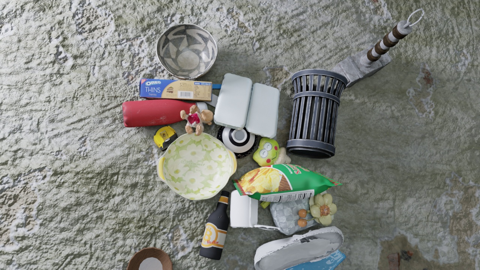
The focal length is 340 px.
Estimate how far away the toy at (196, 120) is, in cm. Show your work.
Edge pixels: (180, 114), (213, 114)
True span ~ 9.3 cm
Span in the image = 213 - 180 = 33 px
Depth = focal length * true span / span in the image = 340 * 9.3 / 33 = 95.8 cm
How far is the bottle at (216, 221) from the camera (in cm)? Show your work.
Edge pixels: (225, 190), (209, 258)
True span ~ 19.0 cm
Span in the image = sqrt((225 - 209)**2 + (258 - 190)**2) = 70 px
Depth = focal length * true span / span in the image = 340 * 19.0 / 70 = 92.3 cm
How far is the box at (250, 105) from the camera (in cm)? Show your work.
Edge pixels: (217, 97), (278, 113)
True span ~ 18.6 cm
Span in the image = sqrt((278 - 217)**2 + (113 - 97)**2) = 63 px
Depth = focal length * true span / span in the image = 340 * 18.6 / 63 = 100.4 cm
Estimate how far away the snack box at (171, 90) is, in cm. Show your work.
Edge pixels: (139, 87), (211, 91)
True span ~ 21.1 cm
Span in the image = sqrt((211 - 139)**2 + (91 - 87)**2) = 72 px
Depth = focal length * true span / span in the image = 340 * 21.1 / 72 = 99.6 cm
